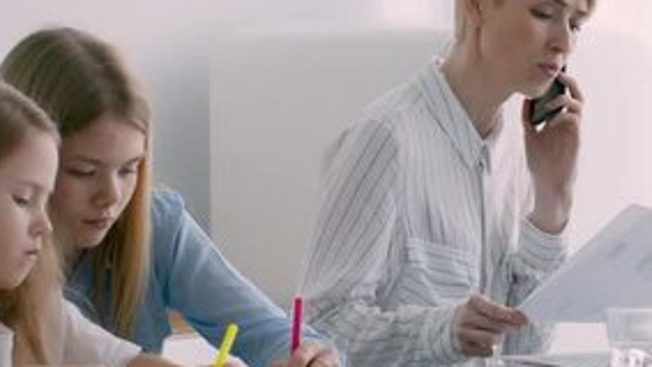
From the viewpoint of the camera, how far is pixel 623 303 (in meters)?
3.06

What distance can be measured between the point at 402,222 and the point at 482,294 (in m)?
0.18

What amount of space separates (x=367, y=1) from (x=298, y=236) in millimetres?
737

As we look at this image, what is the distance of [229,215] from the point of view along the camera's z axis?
4.91 metres

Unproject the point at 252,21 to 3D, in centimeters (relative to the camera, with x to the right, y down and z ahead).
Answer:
(-14, -31, 511)

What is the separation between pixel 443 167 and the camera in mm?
3512

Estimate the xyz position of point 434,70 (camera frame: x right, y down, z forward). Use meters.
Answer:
(0.15, -0.15, 3.57)

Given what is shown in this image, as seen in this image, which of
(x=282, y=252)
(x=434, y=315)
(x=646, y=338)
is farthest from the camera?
(x=282, y=252)

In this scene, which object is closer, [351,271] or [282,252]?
[351,271]

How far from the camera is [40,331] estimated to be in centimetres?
271

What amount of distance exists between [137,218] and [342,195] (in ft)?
1.52

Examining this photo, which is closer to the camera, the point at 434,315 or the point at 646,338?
the point at 646,338

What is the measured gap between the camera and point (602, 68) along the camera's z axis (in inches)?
191

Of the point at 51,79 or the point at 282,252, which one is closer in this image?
the point at 51,79

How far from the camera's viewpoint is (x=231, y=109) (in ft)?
16.1

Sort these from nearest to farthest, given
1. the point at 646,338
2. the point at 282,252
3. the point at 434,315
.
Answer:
the point at 646,338 → the point at 434,315 → the point at 282,252

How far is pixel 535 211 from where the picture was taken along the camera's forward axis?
358 centimetres

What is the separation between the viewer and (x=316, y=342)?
2.73 m

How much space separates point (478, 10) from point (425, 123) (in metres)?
0.17

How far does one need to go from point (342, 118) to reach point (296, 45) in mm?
169

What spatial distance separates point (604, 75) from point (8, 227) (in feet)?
7.93

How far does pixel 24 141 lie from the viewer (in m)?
2.62

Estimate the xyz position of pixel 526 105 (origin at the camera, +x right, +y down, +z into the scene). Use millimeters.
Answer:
(275, -107, 3644)
